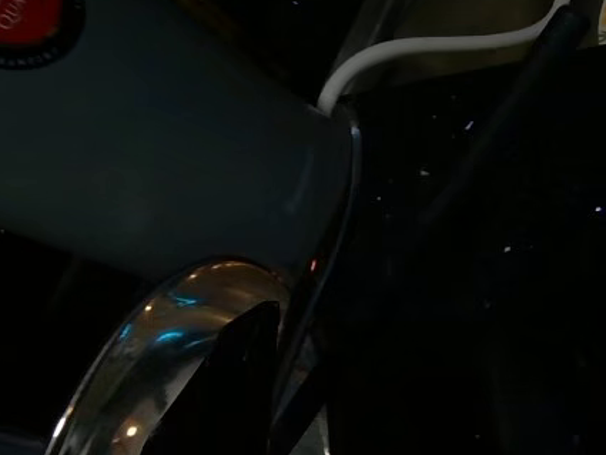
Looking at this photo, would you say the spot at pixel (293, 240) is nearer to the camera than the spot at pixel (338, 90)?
Yes
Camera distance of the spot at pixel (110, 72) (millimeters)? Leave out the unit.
202
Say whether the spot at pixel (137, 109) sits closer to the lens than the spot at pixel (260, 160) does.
Yes
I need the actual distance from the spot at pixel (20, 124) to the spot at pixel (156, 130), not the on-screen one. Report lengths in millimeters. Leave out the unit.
45
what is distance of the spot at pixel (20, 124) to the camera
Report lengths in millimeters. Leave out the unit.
188
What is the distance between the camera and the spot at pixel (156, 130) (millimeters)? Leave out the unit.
215
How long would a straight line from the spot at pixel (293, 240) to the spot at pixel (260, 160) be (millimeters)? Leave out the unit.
37
